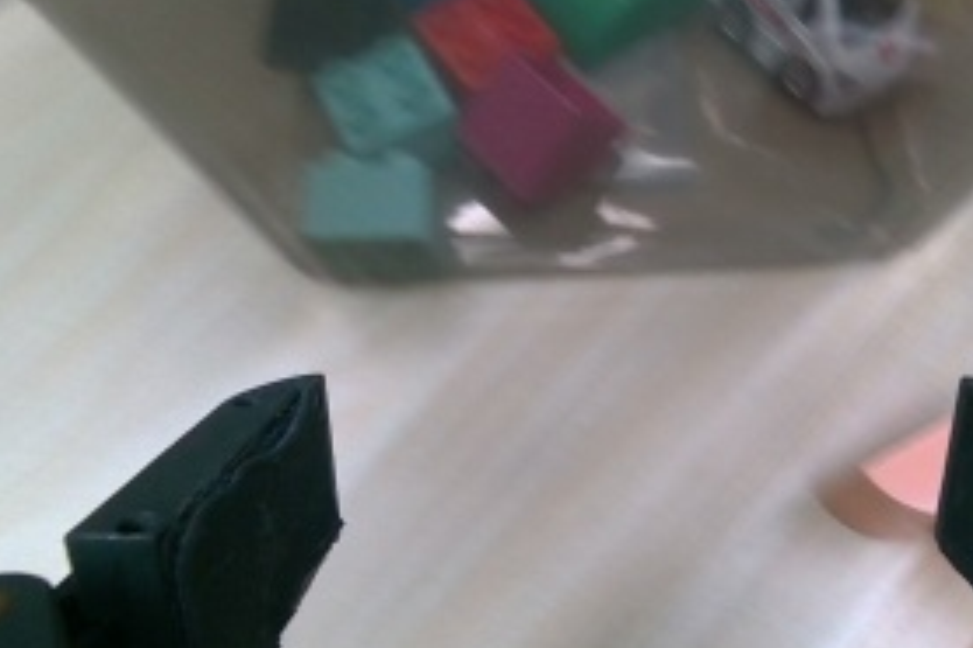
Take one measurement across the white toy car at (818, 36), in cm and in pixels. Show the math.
Real size ≈ 5.6 cm
Edges: (729, 36), (918, 36)
Apparent size = 918 - 729 = 189 px
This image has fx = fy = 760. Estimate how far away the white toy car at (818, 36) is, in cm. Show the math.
Depth = focal length * real size / apparent size = 760 * 5.6 / 189 = 22.5 cm
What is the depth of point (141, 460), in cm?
20.5
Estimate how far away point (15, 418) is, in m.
0.210
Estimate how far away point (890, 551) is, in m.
0.190
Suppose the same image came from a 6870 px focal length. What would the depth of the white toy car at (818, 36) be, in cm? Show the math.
Depth = focal length * real size / apparent size = 6870 * 5.6 / 189 = 203.6 cm
